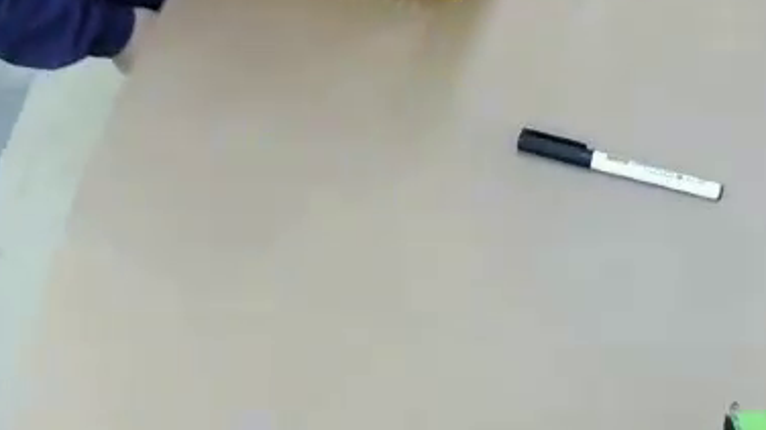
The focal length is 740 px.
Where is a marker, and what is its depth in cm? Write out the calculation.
Position in the image: (618, 166)
Opposite edges: (517, 138), (722, 193)
Span in the image = √((722 − 517)² + (193 − 138)²) = 212 px
Physical span ≈ 13.9 cm
Distance from the camera = focal length × physical span ÷ span in the image = 740 × 13.9 ÷ 212 = 48.5 cm
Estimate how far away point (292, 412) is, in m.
0.473
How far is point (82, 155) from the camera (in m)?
1.578
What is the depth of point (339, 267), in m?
0.490
